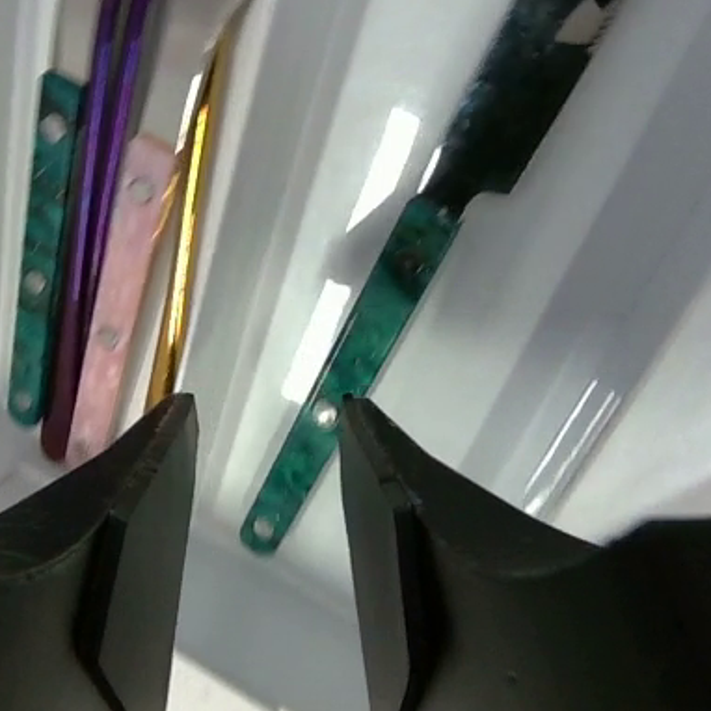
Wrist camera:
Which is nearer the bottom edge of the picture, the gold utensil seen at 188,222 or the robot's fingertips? the robot's fingertips
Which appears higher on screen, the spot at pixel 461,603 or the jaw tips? the jaw tips
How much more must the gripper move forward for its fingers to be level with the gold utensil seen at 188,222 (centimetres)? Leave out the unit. 4.8
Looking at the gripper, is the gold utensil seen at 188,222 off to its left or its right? left
